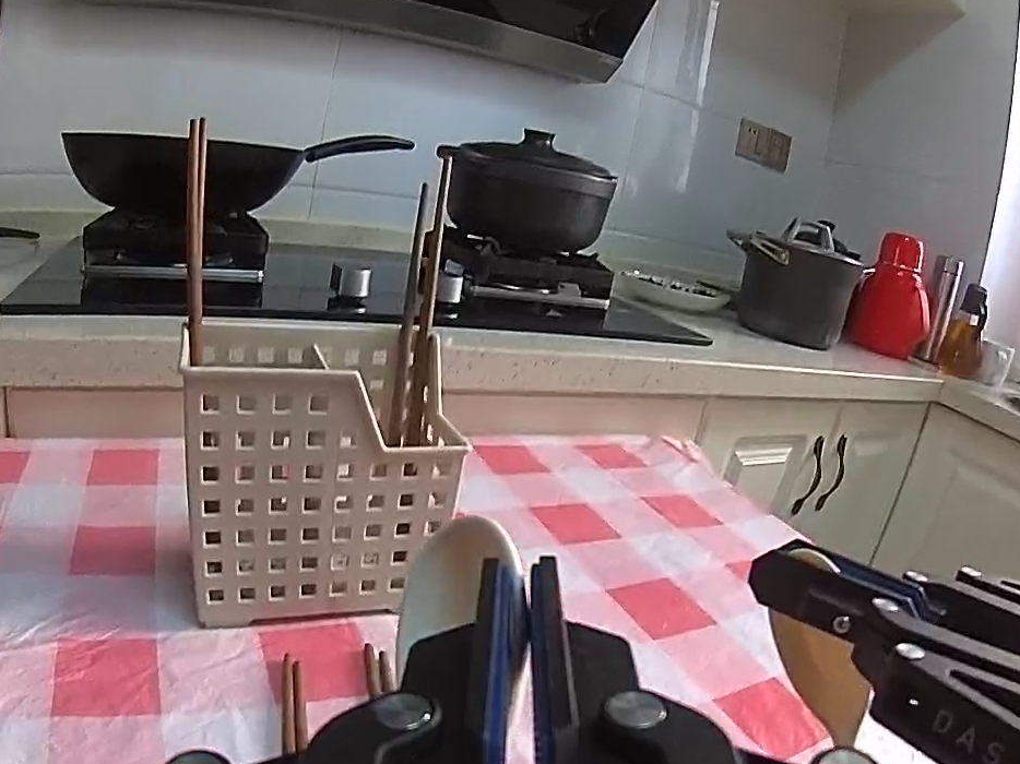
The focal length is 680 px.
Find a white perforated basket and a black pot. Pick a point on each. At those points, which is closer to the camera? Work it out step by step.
White perforated basket: at (307, 516), depth ≈ 32.2 cm
Black pot: at (525, 197), depth ≈ 80.5 cm
Depths: 32.2 < 80.5
Closer to the camera: white perforated basket
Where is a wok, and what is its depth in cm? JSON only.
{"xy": [126, 171], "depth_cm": 58.7}
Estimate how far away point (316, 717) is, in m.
0.283
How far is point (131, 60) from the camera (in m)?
0.806
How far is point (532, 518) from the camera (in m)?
0.514
